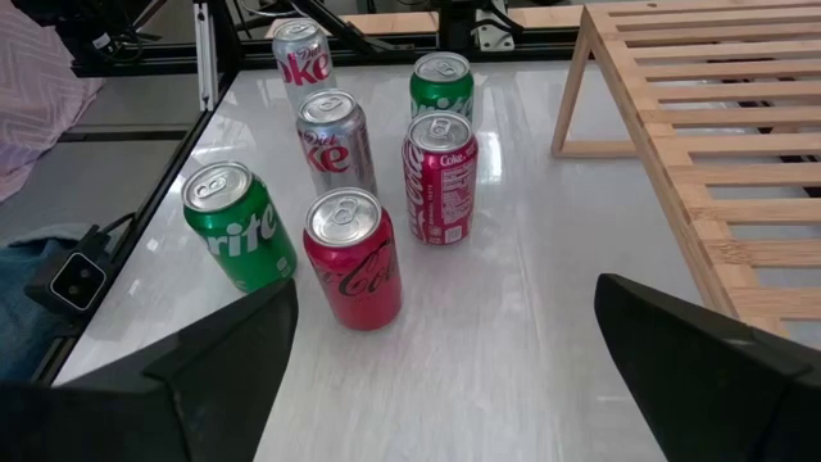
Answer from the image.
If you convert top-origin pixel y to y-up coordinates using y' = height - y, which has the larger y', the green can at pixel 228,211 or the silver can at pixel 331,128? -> the silver can
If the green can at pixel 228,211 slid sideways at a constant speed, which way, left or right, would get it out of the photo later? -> right
